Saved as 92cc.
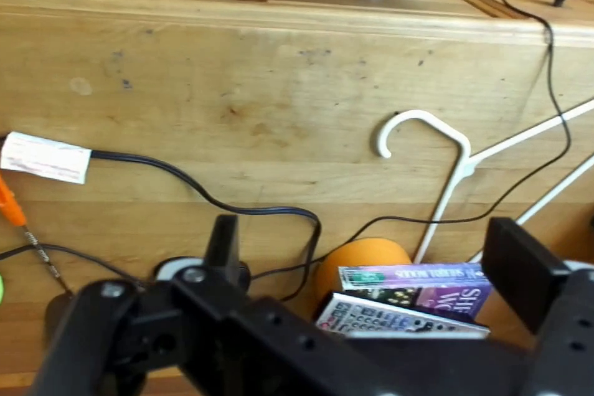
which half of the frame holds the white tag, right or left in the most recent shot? left
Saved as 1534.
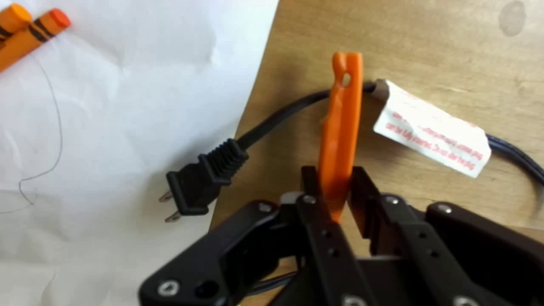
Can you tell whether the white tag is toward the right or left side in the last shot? right
